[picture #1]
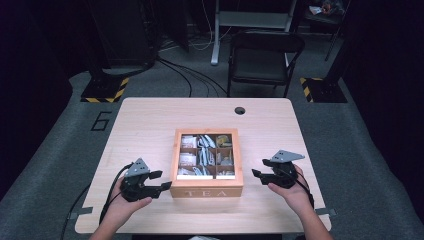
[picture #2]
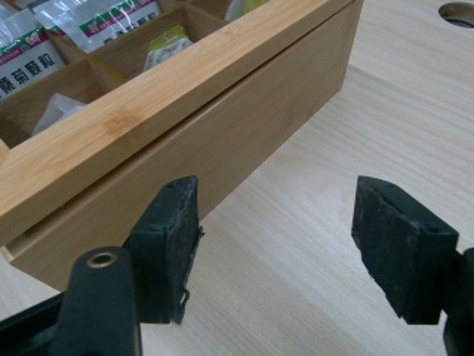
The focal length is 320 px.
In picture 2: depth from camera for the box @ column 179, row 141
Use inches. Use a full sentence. The camera sees the box @ column 179, row 141 at a depth of 5.6 inches.
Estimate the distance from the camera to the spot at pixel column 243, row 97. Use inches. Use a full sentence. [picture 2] The depth of the spot at pixel column 243, row 97 is 6.2 inches.
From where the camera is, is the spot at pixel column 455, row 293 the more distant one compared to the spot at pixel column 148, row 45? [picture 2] No.
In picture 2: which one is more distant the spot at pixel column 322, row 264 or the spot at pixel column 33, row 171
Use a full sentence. Between the spot at pixel column 33, row 171 and the spot at pixel column 322, row 264, the one that lies farther from the camera is the spot at pixel column 322, row 264.
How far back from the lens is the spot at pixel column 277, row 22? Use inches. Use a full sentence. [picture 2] In camera coordinates, the spot at pixel column 277, row 22 has a depth of 6.2 inches.
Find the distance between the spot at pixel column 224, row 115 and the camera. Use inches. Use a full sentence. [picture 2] The camera is separated from the spot at pixel column 224, row 115 by 6.1 inches.
